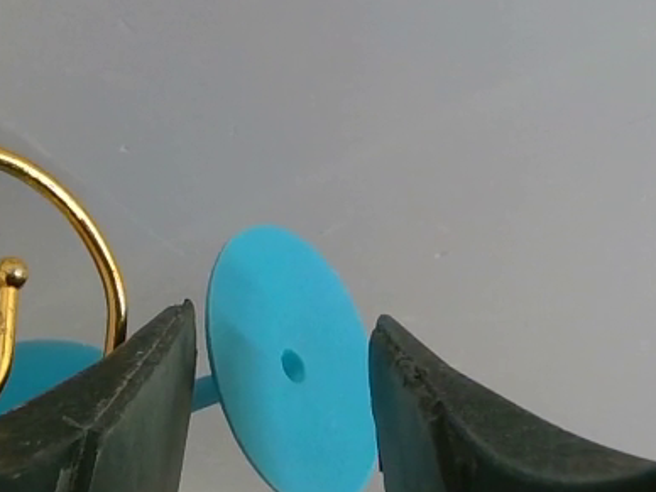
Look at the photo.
Query: From where this photo was taken, how far away is the point at 636,379? (in m) Number only.
Result: 0.436
Query: The point at 570,350 — depth? (in m) Number only.
Result: 0.406
Query: Looking at this photo, is the point at 41,349 or the point at 585,286 farther from where the picture was taken?
Result: point at 585,286
Query: Tell me the distance from the camera to the point at 477,178. (in m) Number only.
Result: 0.282
Query: How far apart, point to point, are the point at 636,379 and the point at 300,462? (in m) Number only.
Result: 0.349
Query: The point at 36,208 is how far from the camera? (in m) Number only.
Result: 0.288
